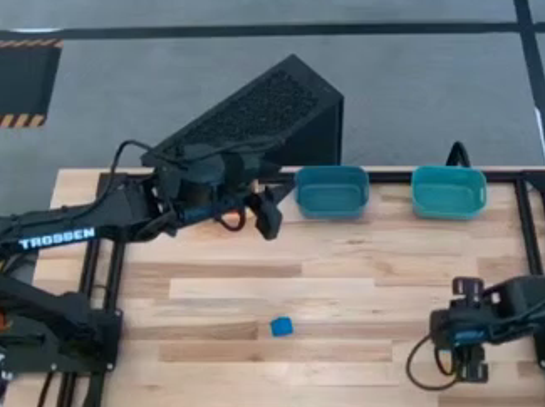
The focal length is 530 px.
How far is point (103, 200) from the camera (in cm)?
72.4
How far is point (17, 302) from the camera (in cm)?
78.3
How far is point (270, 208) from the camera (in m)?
0.79
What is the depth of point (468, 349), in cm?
91.9
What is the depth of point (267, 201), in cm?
79.3
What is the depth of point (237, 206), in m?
0.81
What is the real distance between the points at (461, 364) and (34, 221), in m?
0.68
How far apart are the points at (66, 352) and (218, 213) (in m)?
0.41
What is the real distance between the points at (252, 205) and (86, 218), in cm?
23.6
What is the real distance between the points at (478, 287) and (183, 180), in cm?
53.6
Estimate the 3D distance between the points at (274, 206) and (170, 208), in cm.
15.1
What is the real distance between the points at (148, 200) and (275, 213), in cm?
17.9
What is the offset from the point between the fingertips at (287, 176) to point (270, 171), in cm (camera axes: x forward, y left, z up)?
-0.2, 2.8, 0.8
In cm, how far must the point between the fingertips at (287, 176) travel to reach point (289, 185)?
3.0
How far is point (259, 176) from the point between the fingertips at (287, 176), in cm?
4.7
